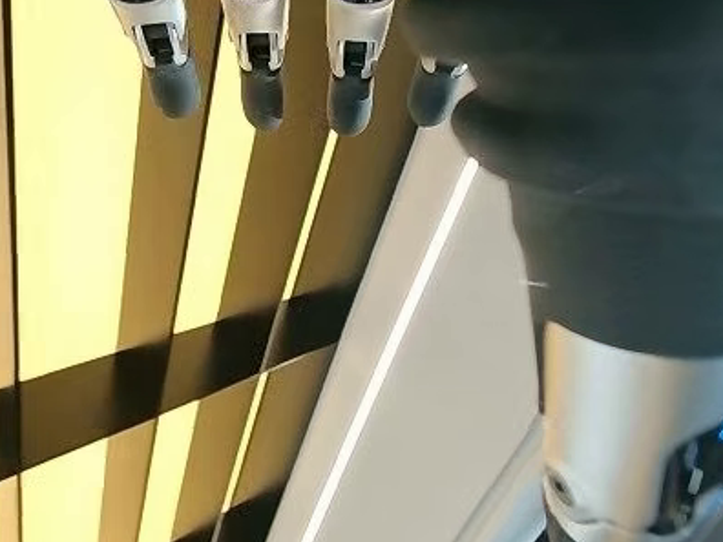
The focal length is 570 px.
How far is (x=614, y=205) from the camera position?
0.07 metres

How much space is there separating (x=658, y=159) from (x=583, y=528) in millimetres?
59

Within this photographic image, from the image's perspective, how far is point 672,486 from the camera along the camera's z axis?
0.271 feet

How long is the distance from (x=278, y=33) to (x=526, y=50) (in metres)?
0.11

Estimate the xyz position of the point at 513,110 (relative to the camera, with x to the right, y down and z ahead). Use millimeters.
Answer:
(17, -18, 68)

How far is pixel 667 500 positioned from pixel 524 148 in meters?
0.05

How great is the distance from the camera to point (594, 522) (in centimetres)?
9.0

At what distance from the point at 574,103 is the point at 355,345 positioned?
1.02 metres

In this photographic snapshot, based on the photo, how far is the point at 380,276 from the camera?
1.00 meters

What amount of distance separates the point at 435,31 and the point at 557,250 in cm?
3.0

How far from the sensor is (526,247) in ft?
0.25

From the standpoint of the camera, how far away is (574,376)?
0.08 meters

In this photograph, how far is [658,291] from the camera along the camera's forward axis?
0.229 ft

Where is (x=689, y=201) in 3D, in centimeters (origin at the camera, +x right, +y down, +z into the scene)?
(3.3, -0.7, 6.4)

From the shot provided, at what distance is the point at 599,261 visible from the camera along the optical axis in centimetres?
7.1

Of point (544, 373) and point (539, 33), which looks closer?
point (539, 33)

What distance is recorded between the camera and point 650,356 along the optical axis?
74 mm

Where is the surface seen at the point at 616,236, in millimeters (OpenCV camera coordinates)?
(28, -4, 69)
